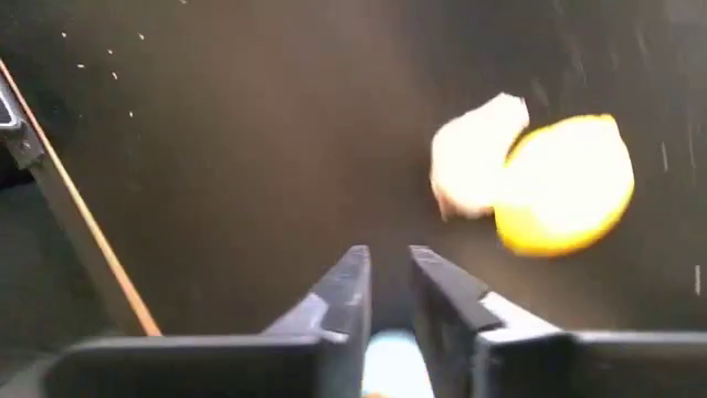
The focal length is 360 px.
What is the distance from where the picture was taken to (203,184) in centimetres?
23.8

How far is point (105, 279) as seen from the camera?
0.259m

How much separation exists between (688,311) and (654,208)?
6.0cm

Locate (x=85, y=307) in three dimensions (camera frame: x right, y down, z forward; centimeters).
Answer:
(-20.5, 8.1, 26.5)

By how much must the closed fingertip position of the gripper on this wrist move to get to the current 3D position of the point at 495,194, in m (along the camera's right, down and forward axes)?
(0.054, -0.022, 0.061)

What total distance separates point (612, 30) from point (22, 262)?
427mm

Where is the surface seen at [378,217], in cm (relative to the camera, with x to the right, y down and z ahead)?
(1.1, 1.0, 21.9)

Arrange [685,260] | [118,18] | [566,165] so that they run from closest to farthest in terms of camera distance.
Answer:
1. [566,165]
2. [685,260]
3. [118,18]

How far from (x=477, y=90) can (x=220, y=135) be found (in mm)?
161

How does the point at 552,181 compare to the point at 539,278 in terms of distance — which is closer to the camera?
the point at 552,181

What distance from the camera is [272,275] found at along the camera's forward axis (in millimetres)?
236

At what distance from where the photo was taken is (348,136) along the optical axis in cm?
21.7

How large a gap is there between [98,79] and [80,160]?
0.060 meters

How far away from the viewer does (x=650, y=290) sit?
196 mm

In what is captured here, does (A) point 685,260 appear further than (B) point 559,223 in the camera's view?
Yes

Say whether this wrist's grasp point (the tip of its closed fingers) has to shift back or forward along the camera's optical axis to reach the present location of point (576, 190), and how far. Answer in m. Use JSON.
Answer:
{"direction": "forward", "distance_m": 0.050}

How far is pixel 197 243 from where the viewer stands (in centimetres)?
24.3

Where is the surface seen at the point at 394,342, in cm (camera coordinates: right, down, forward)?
(2.1, 8.3, 20.8)

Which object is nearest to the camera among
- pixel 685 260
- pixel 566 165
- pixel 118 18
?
pixel 566 165

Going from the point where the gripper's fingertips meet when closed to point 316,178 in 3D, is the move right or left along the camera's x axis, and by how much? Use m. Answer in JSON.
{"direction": "left", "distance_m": 0.037}

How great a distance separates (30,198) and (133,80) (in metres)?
0.125

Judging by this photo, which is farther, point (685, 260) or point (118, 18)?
point (118, 18)

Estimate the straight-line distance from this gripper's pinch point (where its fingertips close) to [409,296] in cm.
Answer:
12.0

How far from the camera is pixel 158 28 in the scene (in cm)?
23.2

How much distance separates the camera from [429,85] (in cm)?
20.6

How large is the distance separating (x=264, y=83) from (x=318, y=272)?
0.406 feet

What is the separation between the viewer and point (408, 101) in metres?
0.209
